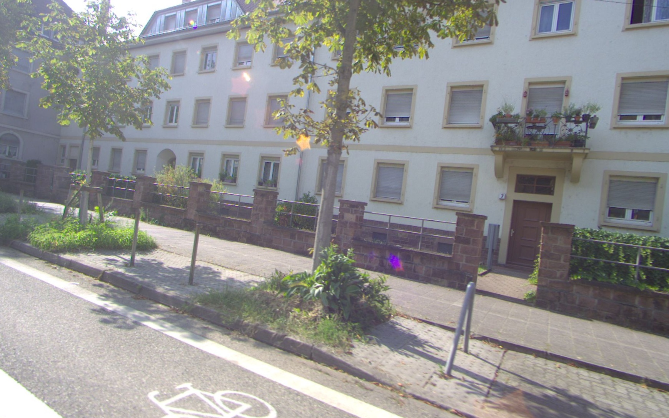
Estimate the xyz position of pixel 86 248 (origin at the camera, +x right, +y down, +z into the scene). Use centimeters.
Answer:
(-492, 76, 750)

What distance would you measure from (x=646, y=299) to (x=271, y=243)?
8294 mm

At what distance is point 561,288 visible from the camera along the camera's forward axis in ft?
23.6

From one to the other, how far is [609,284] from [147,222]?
13.3m

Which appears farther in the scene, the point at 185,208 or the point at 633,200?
the point at 185,208

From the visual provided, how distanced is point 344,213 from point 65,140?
29.0 meters

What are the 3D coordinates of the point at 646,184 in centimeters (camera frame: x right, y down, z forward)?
(948, -72, 1155)

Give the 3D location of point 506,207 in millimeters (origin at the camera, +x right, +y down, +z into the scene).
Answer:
(6005, -55, 13304)

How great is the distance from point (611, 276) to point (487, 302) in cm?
246

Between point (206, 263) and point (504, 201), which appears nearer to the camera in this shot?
point (206, 263)

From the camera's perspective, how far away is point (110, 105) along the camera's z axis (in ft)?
27.3

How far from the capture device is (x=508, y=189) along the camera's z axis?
43.6 ft

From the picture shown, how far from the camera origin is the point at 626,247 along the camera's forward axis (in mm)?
7185

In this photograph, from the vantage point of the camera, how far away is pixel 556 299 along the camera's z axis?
282 inches

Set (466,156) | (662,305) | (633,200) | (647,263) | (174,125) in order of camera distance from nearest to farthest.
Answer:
(662,305) < (647,263) < (633,200) < (466,156) < (174,125)

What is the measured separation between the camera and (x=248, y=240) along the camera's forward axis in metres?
11.2

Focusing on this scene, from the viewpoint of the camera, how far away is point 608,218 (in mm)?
11998

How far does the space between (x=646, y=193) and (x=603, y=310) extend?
22.9ft

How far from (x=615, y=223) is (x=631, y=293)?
246 inches

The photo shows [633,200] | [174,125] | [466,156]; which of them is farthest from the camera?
[174,125]

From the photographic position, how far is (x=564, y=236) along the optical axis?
7216 millimetres

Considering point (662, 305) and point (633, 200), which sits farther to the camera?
point (633, 200)

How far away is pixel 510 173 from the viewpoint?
1330cm
